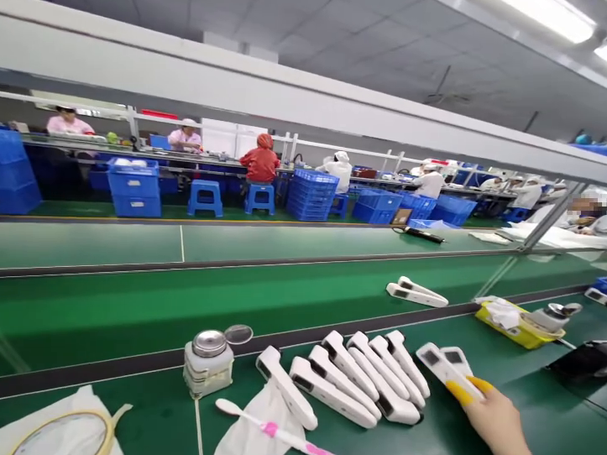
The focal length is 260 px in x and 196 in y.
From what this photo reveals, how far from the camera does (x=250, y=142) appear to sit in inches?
193.50

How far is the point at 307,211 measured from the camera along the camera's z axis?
3714 millimetres

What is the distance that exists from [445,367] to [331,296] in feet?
0.97

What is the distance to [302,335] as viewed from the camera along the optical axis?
44.1cm

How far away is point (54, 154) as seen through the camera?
3.71m

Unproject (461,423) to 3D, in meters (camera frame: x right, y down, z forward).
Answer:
(0.237, 0.388, 0.348)

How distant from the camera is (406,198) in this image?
14.332ft

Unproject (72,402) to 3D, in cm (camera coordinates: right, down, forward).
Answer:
(-29.4, 29.3, 29.0)

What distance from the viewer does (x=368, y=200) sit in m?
3.94

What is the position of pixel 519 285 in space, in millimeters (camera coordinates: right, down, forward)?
(1243, 443, 1491)

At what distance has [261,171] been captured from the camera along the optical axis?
3.40 m

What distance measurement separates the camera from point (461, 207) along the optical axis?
491.2 cm

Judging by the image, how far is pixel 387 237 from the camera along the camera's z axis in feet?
4.68
